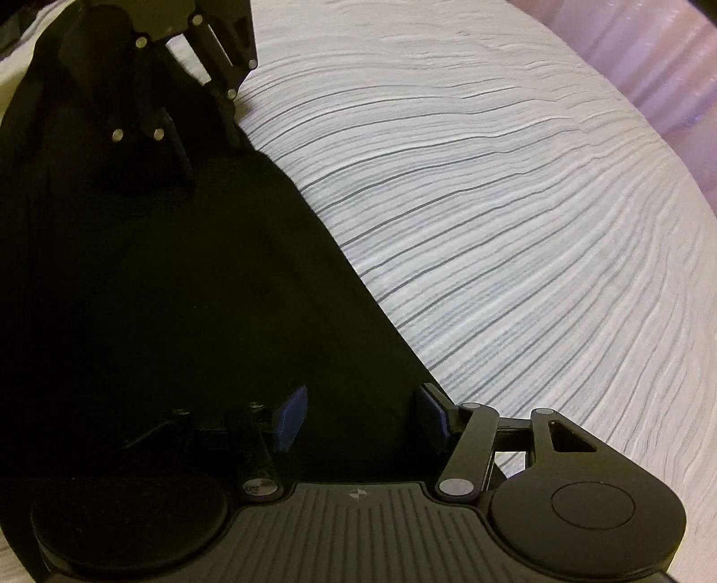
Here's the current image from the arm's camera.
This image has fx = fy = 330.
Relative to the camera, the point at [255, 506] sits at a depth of 5.1 centimetres.
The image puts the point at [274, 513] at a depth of 4.9 centimetres.
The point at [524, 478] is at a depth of 5.5 centimetres.
